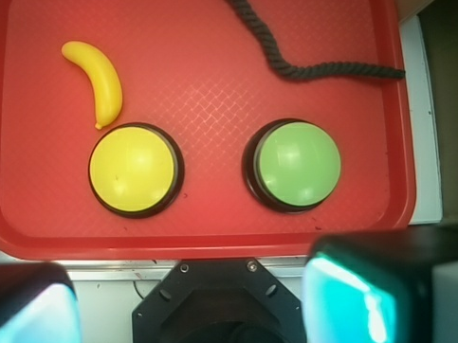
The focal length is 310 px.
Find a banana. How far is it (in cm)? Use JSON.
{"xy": [99, 81], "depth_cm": 29.7}
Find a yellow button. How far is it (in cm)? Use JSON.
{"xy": [135, 169], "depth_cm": 27.0}
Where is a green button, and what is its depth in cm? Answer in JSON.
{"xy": [295, 164], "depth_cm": 27.1}
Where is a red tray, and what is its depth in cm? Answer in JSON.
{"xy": [9, 212], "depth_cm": 30.7}
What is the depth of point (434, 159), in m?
0.32
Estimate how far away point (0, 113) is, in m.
0.31
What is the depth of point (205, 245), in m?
0.29
